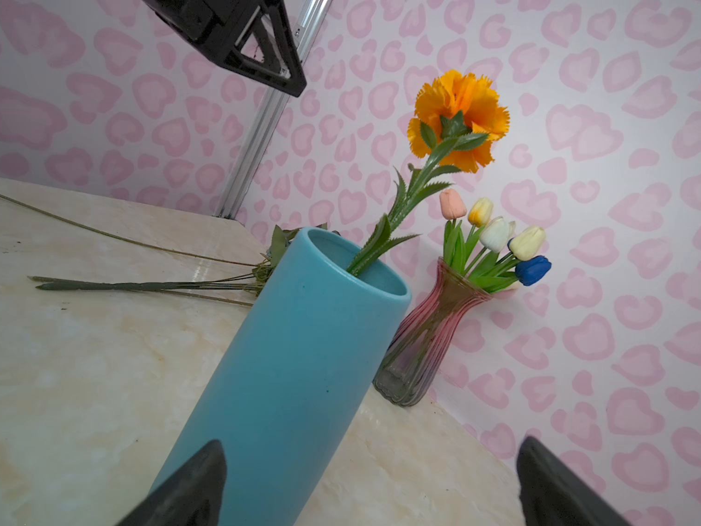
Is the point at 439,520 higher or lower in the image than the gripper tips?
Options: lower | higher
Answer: lower
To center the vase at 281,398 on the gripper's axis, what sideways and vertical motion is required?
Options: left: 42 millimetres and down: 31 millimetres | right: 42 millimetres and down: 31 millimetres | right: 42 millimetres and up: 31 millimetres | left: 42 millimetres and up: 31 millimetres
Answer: left: 42 millimetres and down: 31 millimetres
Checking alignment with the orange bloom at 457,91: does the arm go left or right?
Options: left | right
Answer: right
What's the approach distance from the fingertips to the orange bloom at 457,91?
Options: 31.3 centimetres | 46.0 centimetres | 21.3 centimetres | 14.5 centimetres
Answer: 21.3 centimetres
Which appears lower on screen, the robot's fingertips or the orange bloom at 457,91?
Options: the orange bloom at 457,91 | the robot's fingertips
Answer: the robot's fingertips
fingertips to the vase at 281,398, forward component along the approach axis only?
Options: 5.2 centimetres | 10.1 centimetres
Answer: 5.2 centimetres
